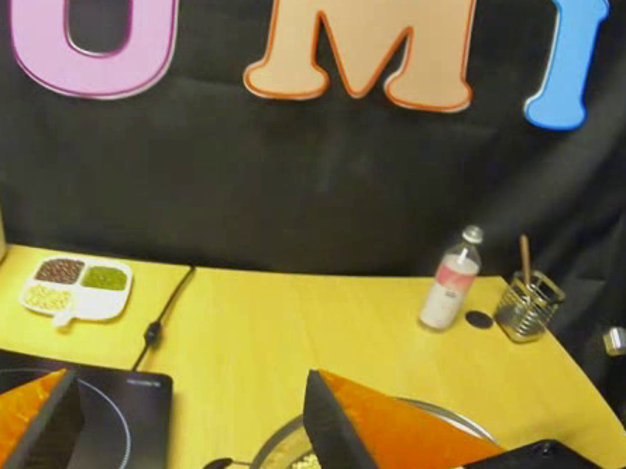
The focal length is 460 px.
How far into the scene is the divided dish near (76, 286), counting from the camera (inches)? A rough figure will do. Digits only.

23

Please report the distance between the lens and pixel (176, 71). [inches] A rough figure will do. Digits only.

21

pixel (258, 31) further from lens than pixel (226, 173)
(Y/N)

N

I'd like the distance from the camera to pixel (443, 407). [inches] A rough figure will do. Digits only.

22

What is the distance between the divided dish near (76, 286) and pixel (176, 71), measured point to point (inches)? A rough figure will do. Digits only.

15

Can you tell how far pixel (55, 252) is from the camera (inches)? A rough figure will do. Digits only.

26

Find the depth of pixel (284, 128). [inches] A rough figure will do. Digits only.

24

